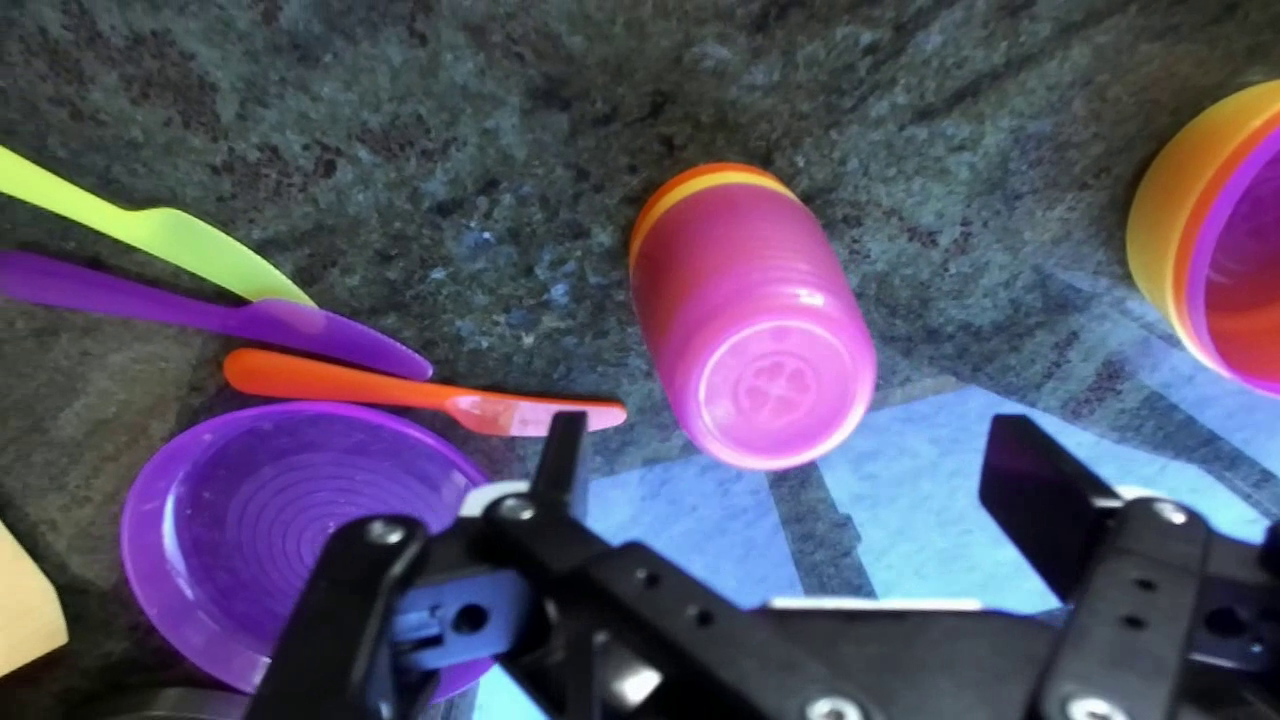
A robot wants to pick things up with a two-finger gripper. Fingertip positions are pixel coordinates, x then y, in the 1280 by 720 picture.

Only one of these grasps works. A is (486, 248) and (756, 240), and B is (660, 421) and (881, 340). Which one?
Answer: B

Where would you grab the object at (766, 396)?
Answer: [[629, 382], [876, 275]]

